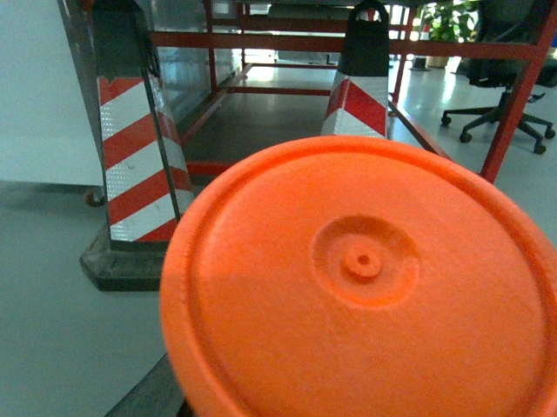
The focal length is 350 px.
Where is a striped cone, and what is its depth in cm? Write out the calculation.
Position in the image: (148, 186)
Endpoints: (133, 289), (146, 25)
Apparent size = sqrt((146 - 133)**2 + (289 - 25)**2) = 264 px
Real size ~ 62.0 cm
Depth = focal length * real size / apparent size = 350 * 62.0 / 264 = 82.2 cm
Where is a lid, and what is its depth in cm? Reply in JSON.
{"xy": [351, 275], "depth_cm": 7.6}
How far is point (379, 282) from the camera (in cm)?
7.6
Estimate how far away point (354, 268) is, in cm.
7.6
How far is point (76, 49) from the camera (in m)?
0.96
